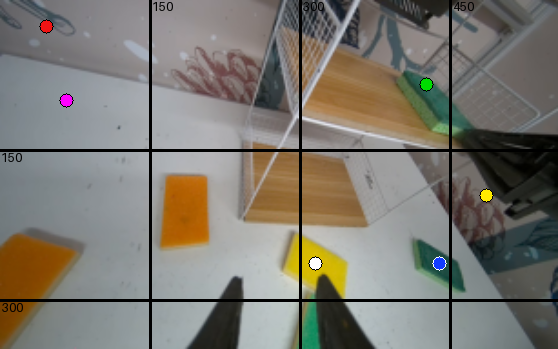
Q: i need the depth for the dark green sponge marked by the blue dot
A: 474 mm
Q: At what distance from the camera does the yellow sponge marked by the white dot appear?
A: 360 mm
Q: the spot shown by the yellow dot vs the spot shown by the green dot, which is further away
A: the spot shown by the yellow dot
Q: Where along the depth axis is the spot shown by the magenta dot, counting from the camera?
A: 372 mm
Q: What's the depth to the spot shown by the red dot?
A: 384 mm
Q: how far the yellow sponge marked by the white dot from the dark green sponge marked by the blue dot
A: 337 mm
